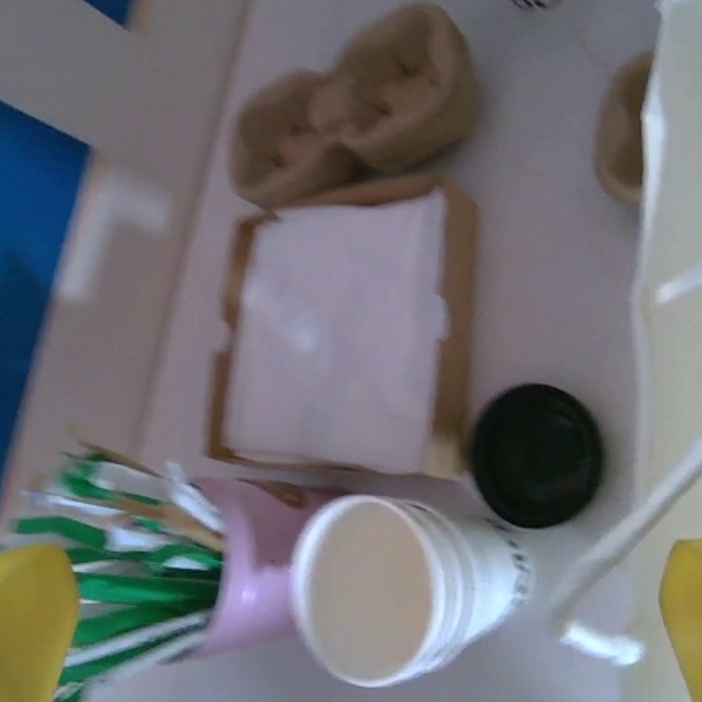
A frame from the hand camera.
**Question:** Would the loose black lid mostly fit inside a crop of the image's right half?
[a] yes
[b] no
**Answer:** [a]

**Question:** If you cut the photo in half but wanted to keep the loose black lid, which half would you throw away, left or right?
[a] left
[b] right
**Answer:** [a]

